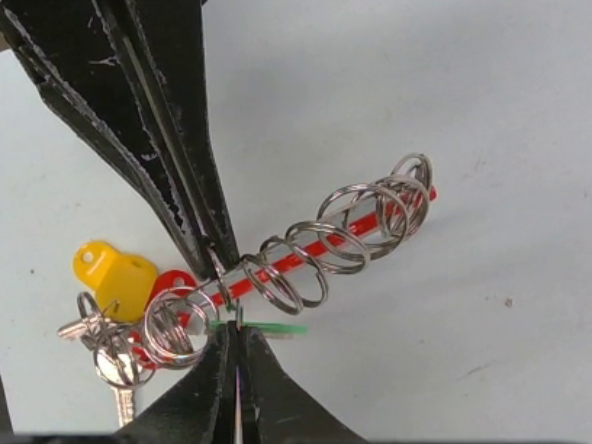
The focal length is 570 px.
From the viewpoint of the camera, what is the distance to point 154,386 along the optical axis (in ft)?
0.870

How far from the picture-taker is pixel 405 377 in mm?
276

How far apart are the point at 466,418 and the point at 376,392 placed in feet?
0.148

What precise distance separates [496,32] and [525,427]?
202 mm

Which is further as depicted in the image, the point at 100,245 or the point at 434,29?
the point at 434,29

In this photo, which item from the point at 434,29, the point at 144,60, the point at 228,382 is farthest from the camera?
the point at 434,29

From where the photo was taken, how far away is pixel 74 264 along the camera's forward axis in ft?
0.887

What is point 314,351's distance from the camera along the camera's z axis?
0.901 ft

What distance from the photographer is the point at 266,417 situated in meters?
0.083

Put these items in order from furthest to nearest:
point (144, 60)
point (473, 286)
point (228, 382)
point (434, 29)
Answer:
1. point (434, 29)
2. point (473, 286)
3. point (144, 60)
4. point (228, 382)

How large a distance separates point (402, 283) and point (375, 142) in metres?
0.073

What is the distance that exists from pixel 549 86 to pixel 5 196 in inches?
11.23

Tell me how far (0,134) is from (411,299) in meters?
0.225

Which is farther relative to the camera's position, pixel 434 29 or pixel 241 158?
pixel 434 29

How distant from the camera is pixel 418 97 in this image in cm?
30.5

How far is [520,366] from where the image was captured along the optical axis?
0.282 metres

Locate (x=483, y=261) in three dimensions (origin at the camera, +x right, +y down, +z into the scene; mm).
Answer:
(93, 20, 291)

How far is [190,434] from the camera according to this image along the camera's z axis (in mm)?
75

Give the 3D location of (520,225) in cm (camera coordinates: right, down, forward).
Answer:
(11.2, 0.2, 29.7)

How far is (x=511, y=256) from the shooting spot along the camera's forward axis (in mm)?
293

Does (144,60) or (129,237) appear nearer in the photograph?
(144,60)

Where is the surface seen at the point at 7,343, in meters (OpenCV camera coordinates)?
(-0.142, 0.059, 0.263)

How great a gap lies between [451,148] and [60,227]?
20.2 centimetres
